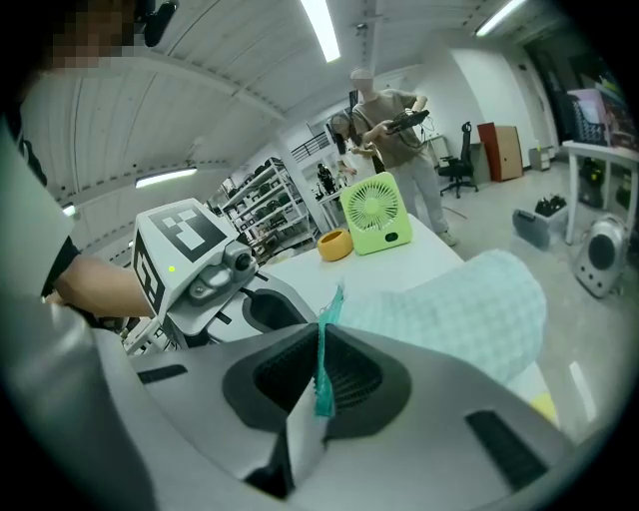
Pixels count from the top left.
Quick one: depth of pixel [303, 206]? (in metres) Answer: 3.410
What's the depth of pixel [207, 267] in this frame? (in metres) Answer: 0.113
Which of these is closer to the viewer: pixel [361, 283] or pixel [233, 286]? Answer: pixel [233, 286]
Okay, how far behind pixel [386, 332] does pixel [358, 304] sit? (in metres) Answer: 0.065
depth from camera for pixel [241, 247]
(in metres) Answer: 0.133
